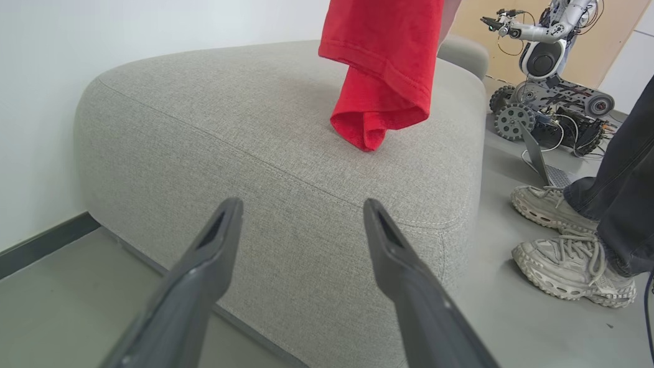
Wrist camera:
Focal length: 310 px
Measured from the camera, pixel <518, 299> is 68.3 centimetres away.
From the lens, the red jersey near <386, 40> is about 27.4 centimetres away.
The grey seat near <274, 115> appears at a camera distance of 34.8 centimetres.
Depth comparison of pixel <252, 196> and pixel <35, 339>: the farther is pixel <35, 339>.
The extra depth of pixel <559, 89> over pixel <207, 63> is 102.8 centimetres.
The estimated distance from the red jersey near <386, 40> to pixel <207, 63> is 27.3 centimetres.
